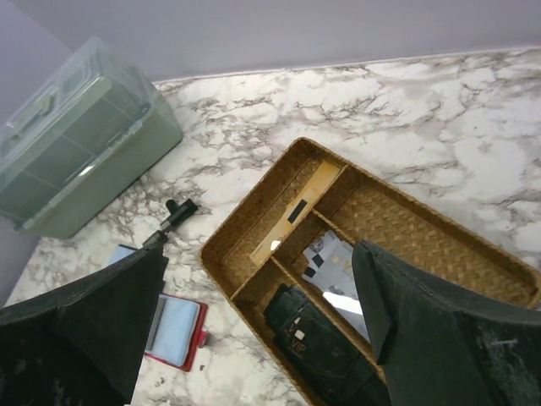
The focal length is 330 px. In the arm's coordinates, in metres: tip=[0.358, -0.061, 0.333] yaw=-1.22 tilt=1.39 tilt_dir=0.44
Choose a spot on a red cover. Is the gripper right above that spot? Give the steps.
Red cover: pixel (199, 336)
Where the gripper would land: (391, 332)
Gap right in the picture ≈ -0.289 m
Gap up in the picture ≈ 0.015 m
Picture right, in the arm's axes = (cos(yaw), sin(yaw)) = (cos(-1.22), sin(-1.22)) = (0.344, -0.939)
Picture up, in the arm's axes = (-sin(yaw), cos(yaw)) = (0.939, 0.344)
Move = gap right * picture right + gap up * picture up = -0.289 * (0.344, -0.939) + 0.015 * (0.939, 0.344) = (-0.085, 0.277) m
Target = tip + move = (0.358, -0.061) + (-0.085, 0.277) = (0.273, 0.216) m
Distance to move = sqrt((-0.085)^2 + 0.277^2) = 0.290 m
Lined up (within 0.02 m)? 0.290 >= 0.02, so no
